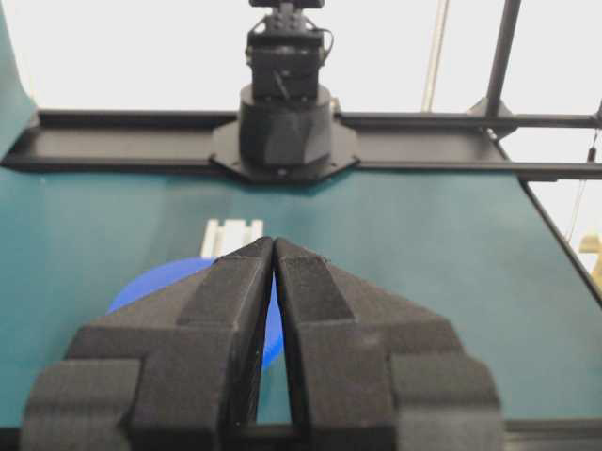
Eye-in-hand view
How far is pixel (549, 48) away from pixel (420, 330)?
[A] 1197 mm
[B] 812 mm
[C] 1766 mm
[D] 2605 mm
A
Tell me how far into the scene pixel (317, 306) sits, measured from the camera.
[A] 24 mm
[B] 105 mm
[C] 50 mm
B
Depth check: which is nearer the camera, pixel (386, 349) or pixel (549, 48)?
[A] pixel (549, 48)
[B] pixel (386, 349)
B
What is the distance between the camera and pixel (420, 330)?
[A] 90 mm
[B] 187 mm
A
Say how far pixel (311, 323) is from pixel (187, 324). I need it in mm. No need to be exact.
20 mm
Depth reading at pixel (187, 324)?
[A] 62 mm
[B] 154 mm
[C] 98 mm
C
